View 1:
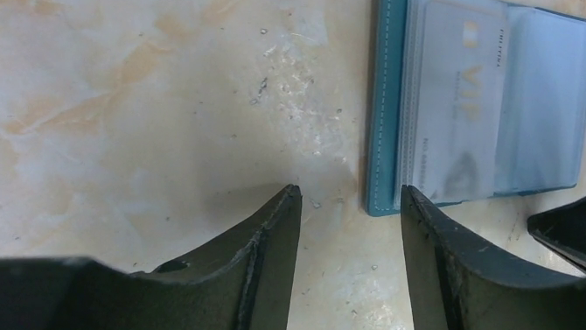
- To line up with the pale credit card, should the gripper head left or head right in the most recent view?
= right
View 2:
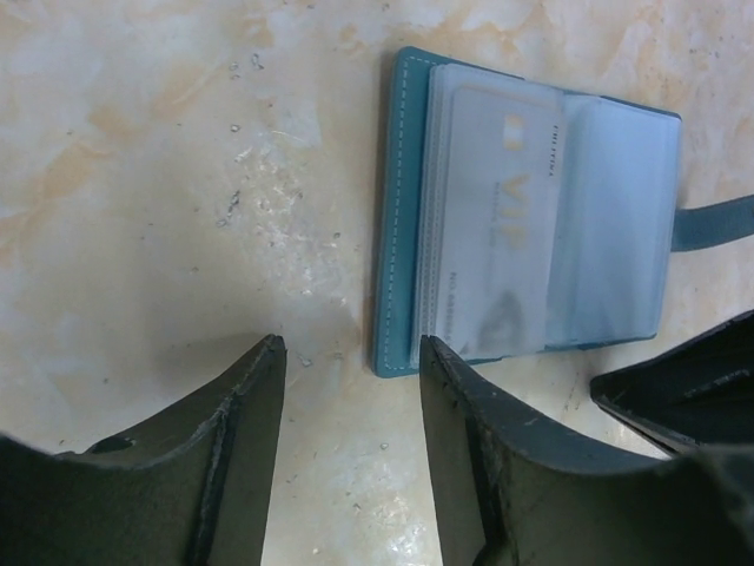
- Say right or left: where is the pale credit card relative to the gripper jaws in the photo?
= right
